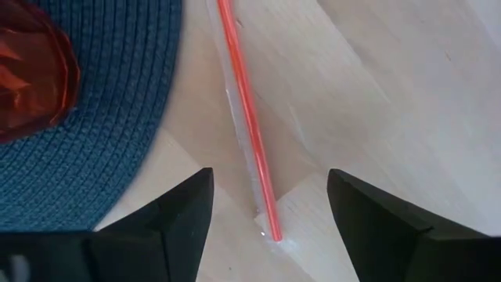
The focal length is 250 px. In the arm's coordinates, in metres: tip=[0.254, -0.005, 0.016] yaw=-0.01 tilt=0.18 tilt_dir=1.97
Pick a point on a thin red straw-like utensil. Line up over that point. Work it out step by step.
Thin red straw-like utensil: at (250, 117)
Going straight down, the gripper lands at: (273, 159)
Error right in the image ~ -0.013 m
Error up in the image ~ 0.024 m
Image right, in the arm's axes = (cos(yaw), sin(yaw)) = (cos(-0.01), sin(-0.01)) = (1.000, -0.010)
Image up, in the arm's axes = (-sin(yaw), cos(yaw)) = (0.010, 1.000)
Move = error right * image right + error up * image up = -0.013 * (1.000, -0.010) + 0.024 * (0.010, 1.000) = (-0.013, 0.024) m
New position = tip + move = (0.254, -0.005) + (-0.013, 0.024) = (0.241, 0.019) m
Length of the move = sqrt((-0.013)**2 + 0.024**2) = 0.027 m
Lined up to begin with (within 0.02 m)? 0.027 >= 0.02, so no
